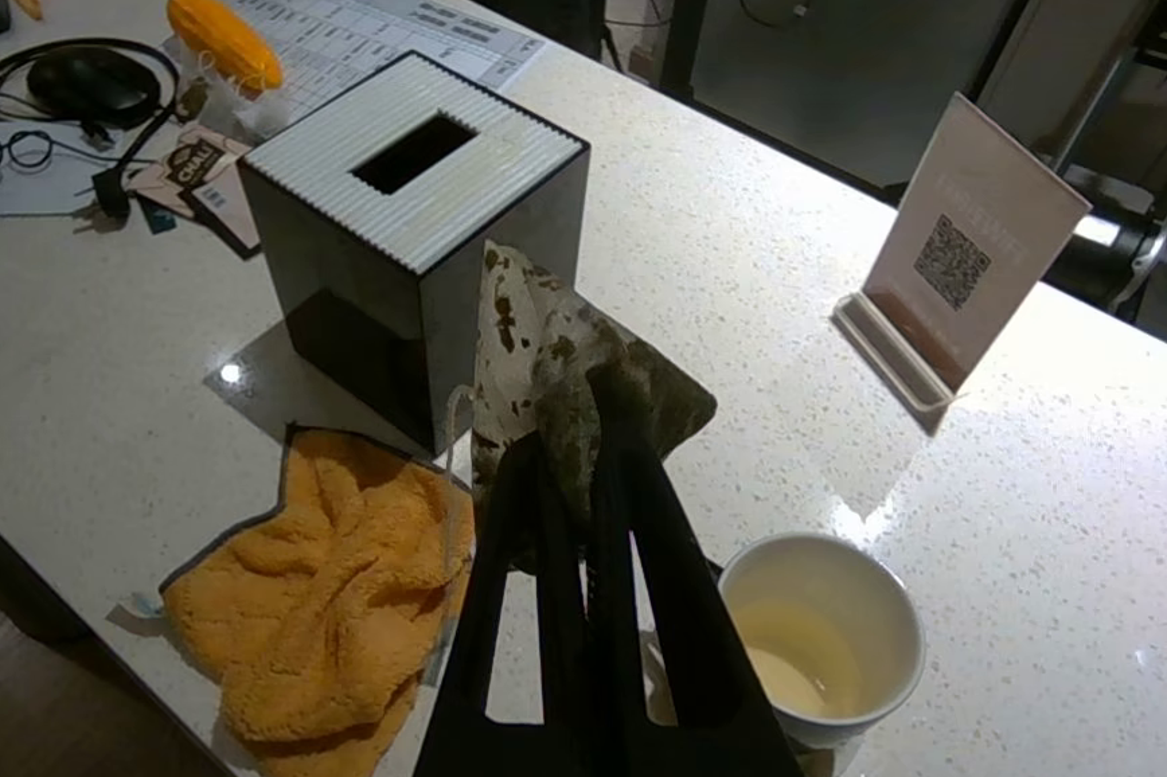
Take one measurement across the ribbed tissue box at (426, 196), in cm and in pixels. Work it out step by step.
True span: about 20.2 cm
Opposite edges: (302, 356), (502, 100)
Span in pixels = sqrt((502 - 302)^2 + (356 - 100)^2) = 325 px
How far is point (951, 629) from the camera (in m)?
0.48
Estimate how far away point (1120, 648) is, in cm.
46.9
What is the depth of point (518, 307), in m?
0.12
